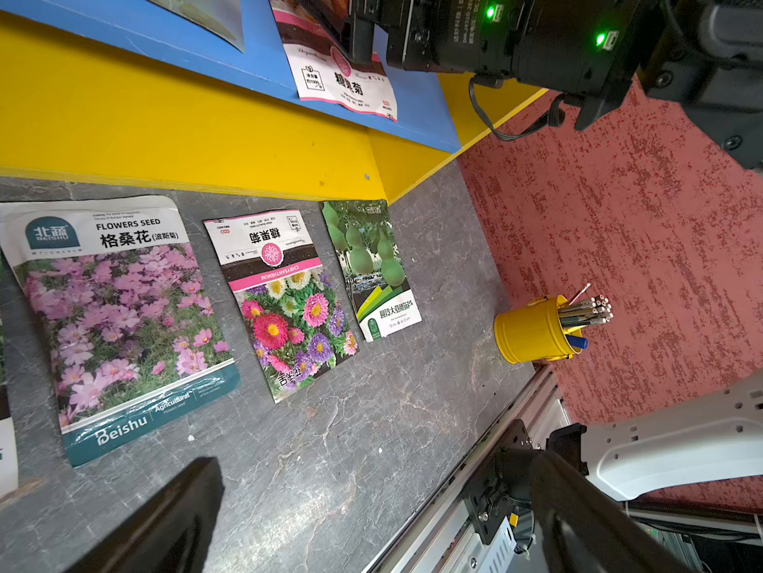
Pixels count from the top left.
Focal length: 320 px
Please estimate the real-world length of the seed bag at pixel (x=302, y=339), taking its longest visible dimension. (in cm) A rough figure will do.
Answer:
I'd put the seed bag at pixel (x=302, y=339) at 17 cm.
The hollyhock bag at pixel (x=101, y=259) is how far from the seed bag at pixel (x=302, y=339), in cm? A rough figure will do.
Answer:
Roughly 18 cm.
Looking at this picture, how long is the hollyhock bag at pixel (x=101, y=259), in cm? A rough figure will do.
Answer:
I'd put the hollyhock bag at pixel (x=101, y=259) at 17 cm.
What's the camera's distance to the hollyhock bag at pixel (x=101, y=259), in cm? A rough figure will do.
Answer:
About 24 cm.
